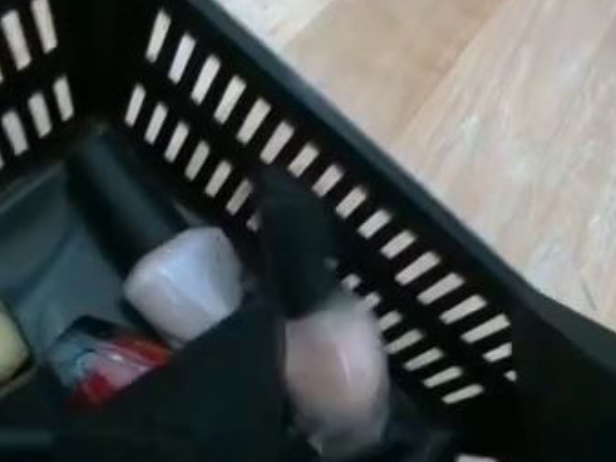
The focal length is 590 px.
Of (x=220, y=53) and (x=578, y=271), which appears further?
(x=578, y=271)

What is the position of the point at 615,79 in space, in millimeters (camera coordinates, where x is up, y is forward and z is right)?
(63, 238, 129)

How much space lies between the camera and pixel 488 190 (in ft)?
0.64

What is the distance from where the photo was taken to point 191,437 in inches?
2.35

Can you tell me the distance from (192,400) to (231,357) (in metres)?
0.01

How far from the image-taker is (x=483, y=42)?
218mm

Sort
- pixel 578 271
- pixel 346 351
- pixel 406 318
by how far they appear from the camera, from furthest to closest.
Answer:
pixel 578 271 > pixel 406 318 > pixel 346 351

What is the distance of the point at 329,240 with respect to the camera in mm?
137

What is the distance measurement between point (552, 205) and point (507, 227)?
2.3cm

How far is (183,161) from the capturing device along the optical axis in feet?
0.48

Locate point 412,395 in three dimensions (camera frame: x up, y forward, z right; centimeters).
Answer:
(-4.3, 15.7, 2.8)

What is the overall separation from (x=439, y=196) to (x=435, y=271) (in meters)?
0.07

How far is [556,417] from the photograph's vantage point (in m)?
0.09

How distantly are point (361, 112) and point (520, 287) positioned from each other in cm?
8.9

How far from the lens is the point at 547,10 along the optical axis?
238 millimetres

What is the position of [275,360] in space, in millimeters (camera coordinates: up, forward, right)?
(-20, 93, -5)

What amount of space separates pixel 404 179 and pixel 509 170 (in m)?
0.10

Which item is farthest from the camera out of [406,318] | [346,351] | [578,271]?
[578,271]

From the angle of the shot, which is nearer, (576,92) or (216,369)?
(216,369)

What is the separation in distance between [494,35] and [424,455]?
0.513 ft

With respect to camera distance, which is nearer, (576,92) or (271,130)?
(271,130)

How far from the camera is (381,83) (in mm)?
194

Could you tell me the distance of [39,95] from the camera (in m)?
0.14
